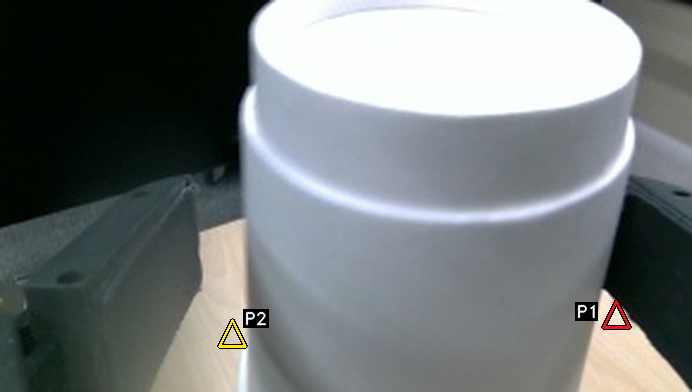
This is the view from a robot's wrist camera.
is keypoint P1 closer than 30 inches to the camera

yes

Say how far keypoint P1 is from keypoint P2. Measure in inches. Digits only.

13.2

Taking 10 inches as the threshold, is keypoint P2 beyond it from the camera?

yes

